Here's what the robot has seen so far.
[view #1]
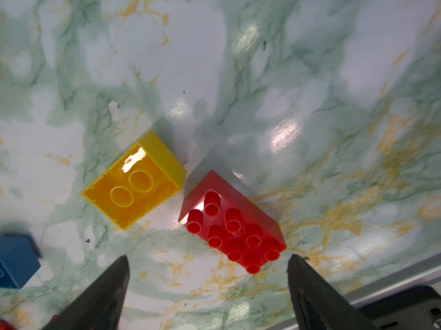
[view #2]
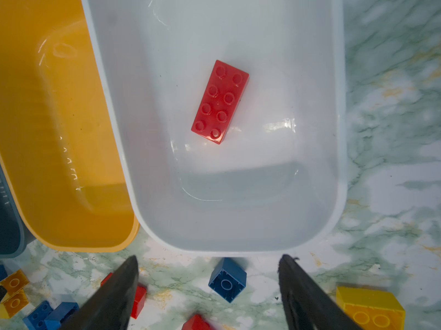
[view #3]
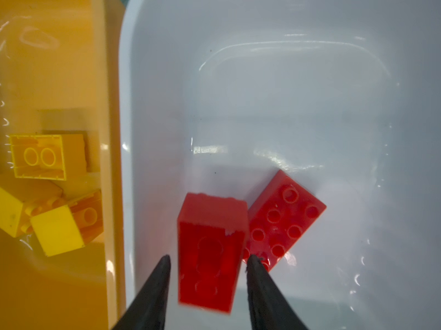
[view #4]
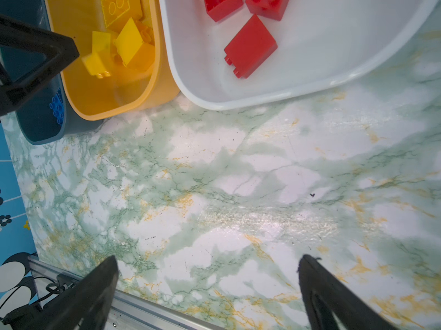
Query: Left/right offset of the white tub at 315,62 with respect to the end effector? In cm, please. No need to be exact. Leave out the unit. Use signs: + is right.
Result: 10
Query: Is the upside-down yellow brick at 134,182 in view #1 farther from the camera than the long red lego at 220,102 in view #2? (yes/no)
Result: no
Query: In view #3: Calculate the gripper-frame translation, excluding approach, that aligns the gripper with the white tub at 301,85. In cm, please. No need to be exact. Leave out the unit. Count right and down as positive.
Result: 7, -7
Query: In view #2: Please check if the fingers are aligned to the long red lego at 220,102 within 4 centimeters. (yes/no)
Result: no
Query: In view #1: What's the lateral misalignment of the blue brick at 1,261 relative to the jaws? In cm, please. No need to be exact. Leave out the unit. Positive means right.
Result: -14
